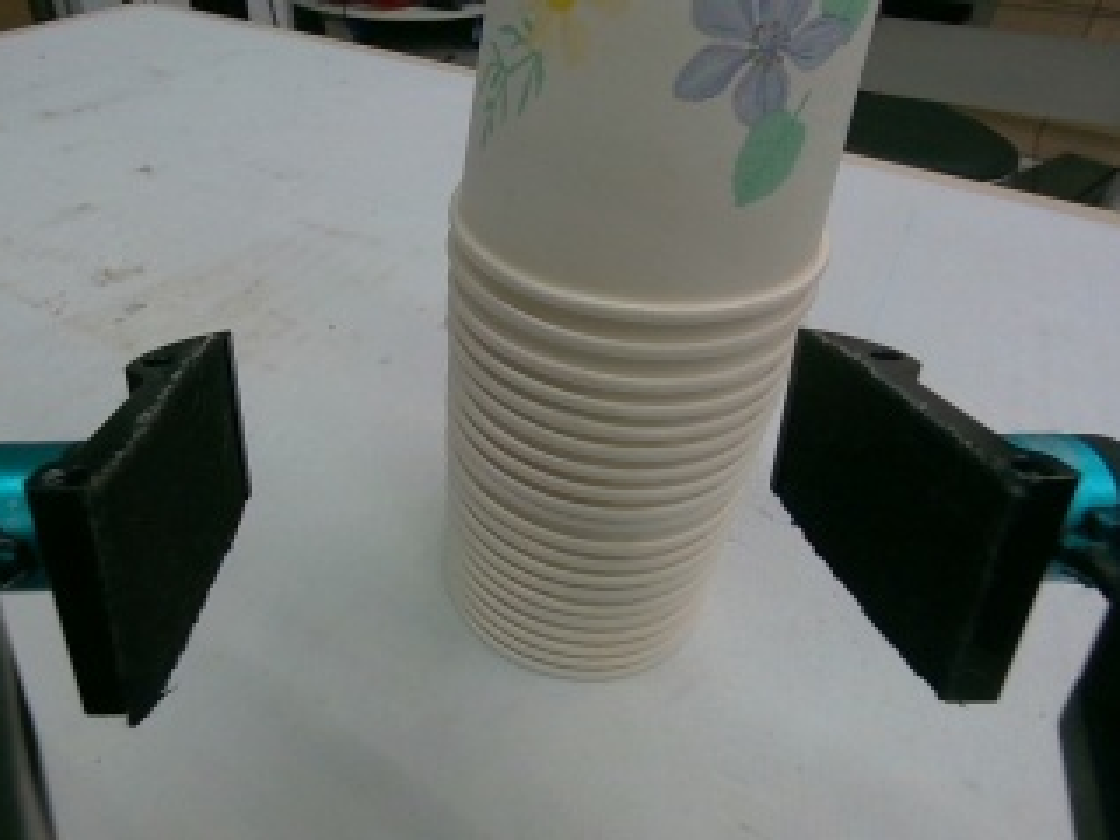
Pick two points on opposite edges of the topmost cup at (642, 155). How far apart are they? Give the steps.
True size: about 5.9 cm
Endpoints: (467, 155), (838, 155)
Size in pixels = 838 - 467 = 371 px
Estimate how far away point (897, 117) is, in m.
1.12
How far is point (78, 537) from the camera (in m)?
0.07
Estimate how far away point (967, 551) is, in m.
0.08
